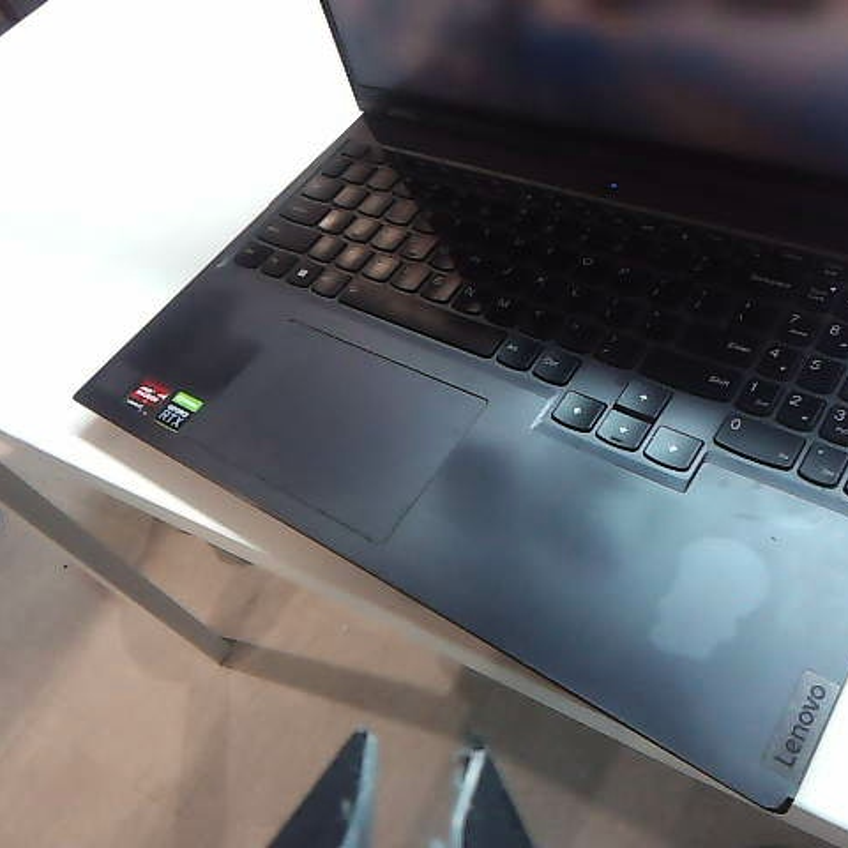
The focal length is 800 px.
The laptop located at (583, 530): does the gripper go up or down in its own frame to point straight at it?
down
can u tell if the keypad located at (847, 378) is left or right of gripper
right
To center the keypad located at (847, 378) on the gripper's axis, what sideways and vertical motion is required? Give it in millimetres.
right by 140 millimetres; down by 63 millimetres
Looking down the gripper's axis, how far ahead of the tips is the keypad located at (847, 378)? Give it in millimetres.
207 millimetres
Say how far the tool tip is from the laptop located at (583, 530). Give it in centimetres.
20.0 centimetres
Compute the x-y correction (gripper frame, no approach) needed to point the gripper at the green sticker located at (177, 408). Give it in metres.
left by 0.141 metres; down by 0.110 metres
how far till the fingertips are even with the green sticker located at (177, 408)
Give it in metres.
0.258 metres
